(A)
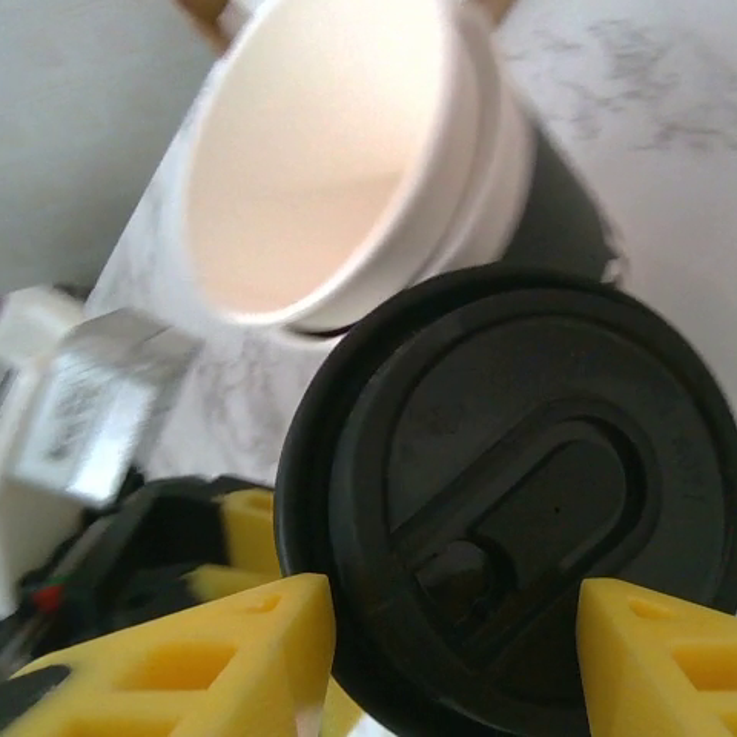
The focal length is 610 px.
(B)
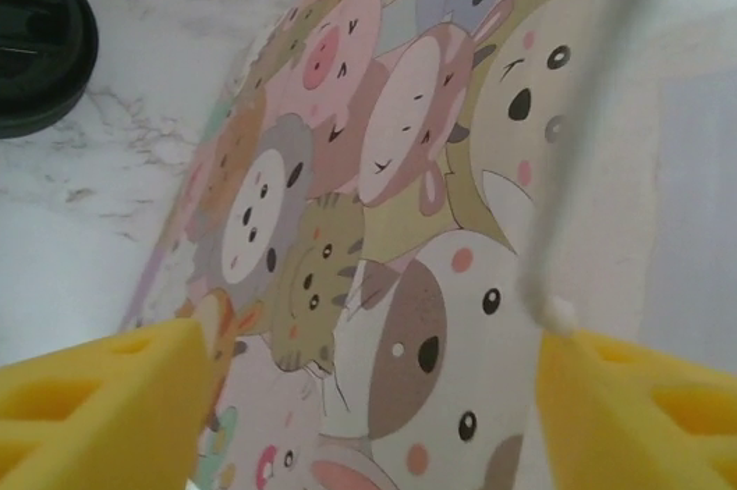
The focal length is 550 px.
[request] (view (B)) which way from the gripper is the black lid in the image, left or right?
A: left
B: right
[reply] A: left
